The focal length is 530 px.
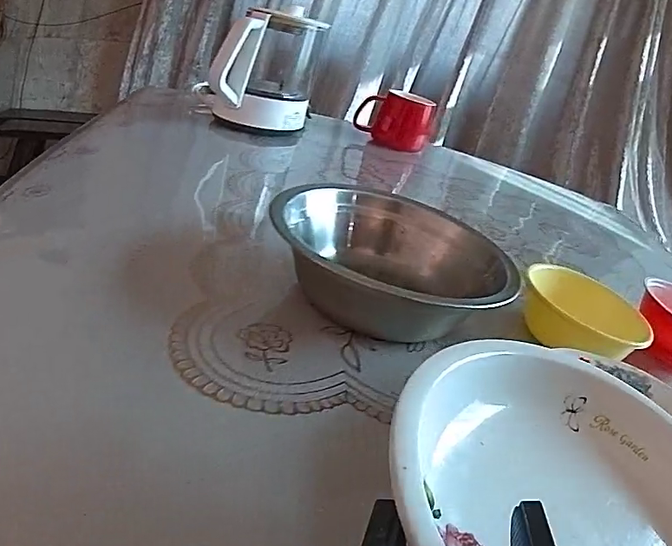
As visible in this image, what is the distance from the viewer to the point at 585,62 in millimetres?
1730

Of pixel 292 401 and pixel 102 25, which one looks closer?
pixel 292 401

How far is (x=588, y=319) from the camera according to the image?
42.4cm

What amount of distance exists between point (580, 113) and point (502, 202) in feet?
4.33

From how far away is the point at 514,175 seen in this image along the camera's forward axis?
942mm

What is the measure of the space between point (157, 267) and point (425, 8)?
178.2 cm

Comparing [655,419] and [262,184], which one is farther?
[262,184]

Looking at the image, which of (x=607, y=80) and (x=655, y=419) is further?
(x=607, y=80)

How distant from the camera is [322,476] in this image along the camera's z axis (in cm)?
22.7

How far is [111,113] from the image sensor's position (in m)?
0.67

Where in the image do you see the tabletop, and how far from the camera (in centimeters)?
(54, 378), 24.1 centimeters

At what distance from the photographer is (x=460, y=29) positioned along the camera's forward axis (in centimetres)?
181.1

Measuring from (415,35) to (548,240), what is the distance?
1457 mm

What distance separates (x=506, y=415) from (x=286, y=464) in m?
0.11

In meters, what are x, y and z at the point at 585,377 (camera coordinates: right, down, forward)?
(0.090, 0.036, 0.175)

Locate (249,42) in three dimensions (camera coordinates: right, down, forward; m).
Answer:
(-0.123, -0.298, 0.641)

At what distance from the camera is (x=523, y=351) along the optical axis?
17.3 centimetres

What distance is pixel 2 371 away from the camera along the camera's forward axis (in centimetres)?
23.3
